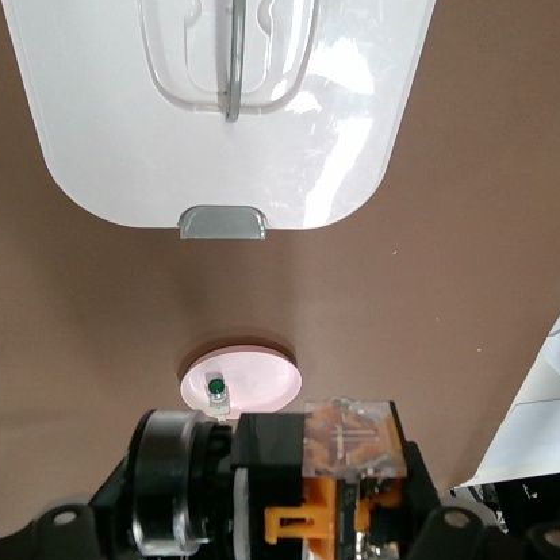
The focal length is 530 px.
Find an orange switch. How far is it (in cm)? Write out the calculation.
Position in the image: (302, 522)
Endpoints: (265, 519), (334, 521)
Span in the image = √((334 − 265)² + (521 − 519)²) = 69 px
True span ≈ 1.5 cm
Depth = focal length × true span / span in the image = 530 × 1.5 / 69 = 11.5 cm
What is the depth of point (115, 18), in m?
0.285
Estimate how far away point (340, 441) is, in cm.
12.6
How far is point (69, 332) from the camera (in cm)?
68.1
